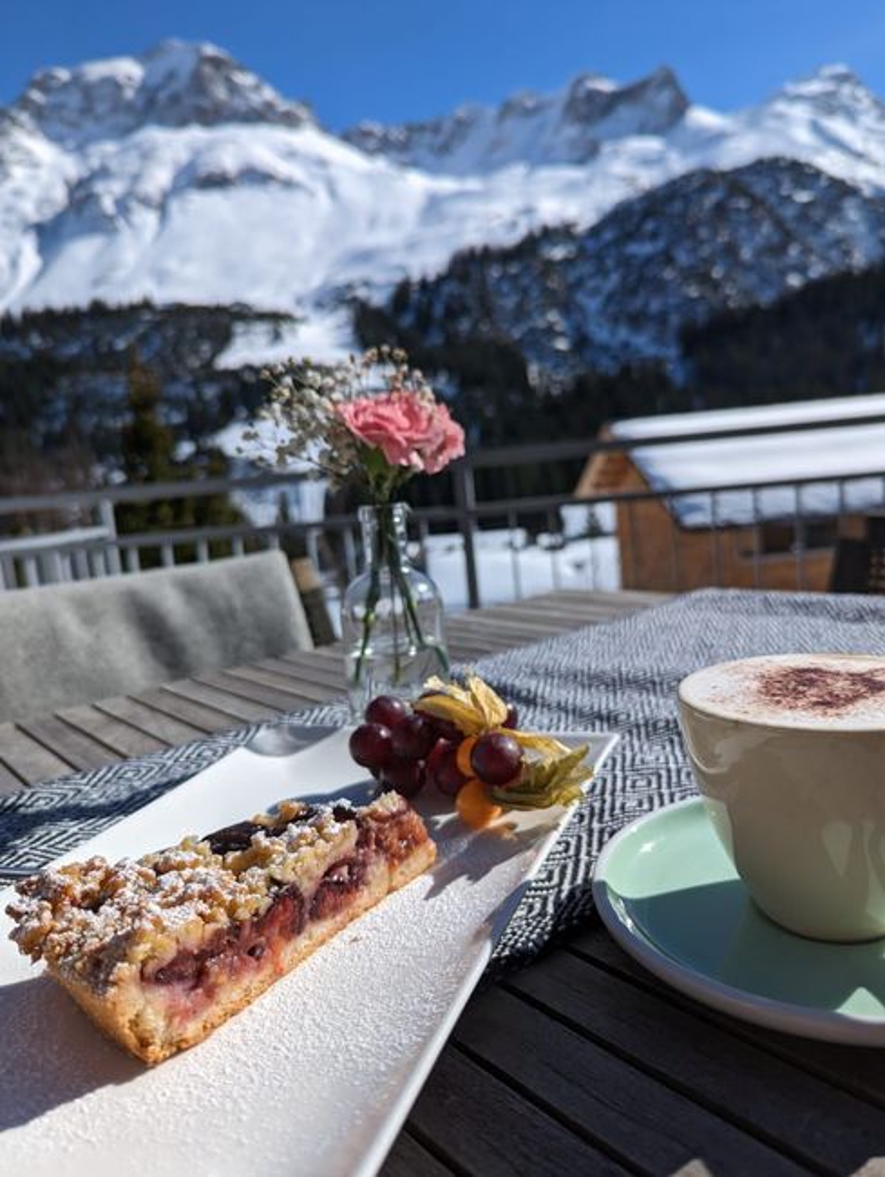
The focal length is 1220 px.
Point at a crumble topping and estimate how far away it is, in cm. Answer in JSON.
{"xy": [181, 888], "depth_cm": 40.7}
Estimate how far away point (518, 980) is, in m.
0.419
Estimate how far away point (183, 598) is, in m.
1.044
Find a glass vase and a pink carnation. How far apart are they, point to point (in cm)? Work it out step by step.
Glass vase: pixel (390, 614), depth ~ 71.0 cm
Pink carnation: pixel (406, 430), depth ~ 64.1 cm
Gap in the image plane ~ 9.9 cm
Depth gap = 71.0 - 64.1 = 6.9 cm
Total distance = sqrt(gap in the image plane**2 + depth gap**2) = sqrt(9.9**2 + 6.9**2) = 12.1 cm
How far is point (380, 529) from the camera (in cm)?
69.0
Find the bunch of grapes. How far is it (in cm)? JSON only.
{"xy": [431, 750], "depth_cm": 53.0}
